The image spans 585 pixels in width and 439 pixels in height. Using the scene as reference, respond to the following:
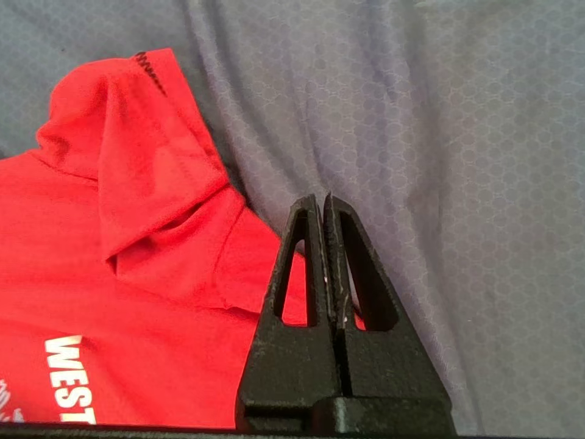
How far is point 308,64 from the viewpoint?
0.717ft

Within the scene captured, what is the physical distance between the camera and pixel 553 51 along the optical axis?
0.647 ft

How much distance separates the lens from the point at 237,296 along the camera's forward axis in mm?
193

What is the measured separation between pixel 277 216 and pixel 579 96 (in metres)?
0.16

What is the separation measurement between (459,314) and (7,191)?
0.26 metres

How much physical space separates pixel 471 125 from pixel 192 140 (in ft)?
0.47

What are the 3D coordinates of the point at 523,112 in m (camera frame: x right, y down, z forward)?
(0.116, -0.054, 0.198)

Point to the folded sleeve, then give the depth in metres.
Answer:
[138, 158], 0.203 metres

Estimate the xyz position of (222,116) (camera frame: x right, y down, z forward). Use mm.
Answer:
(-40, -59, 226)

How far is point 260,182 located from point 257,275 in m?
0.06

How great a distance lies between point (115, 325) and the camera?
0.21 meters

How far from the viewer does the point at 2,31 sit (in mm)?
274

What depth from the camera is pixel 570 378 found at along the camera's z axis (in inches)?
7.60

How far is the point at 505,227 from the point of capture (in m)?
0.20

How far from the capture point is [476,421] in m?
0.20
